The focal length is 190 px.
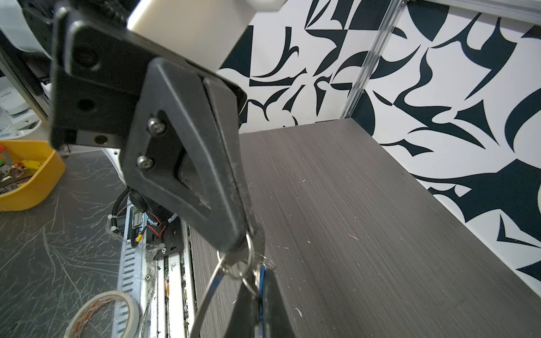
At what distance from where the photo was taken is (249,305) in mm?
69

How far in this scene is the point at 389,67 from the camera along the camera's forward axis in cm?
67.7

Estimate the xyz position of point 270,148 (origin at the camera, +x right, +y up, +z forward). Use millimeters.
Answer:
(43, 70, 643)

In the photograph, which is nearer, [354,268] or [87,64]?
[87,64]

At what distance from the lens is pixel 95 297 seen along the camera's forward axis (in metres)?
0.31

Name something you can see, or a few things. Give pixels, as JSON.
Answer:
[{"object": "small metal ring", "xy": [250, 249]}, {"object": "keyring", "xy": [207, 289]}]

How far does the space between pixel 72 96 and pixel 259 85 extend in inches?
24.87

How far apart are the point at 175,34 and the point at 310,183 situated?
51.5 centimetres

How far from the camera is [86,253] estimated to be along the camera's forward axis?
1.237ft

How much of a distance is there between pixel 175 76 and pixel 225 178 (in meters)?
0.05

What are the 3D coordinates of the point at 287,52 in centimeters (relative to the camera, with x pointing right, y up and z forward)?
(9.4, 35.8, 61.2)

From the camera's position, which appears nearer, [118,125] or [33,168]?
[118,125]

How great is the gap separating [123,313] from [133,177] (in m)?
0.35

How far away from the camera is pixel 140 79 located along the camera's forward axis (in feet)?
0.28

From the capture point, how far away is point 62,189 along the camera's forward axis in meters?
0.46

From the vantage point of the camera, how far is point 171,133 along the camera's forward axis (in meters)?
0.09

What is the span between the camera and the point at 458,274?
0.43 m

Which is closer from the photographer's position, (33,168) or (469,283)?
(469,283)
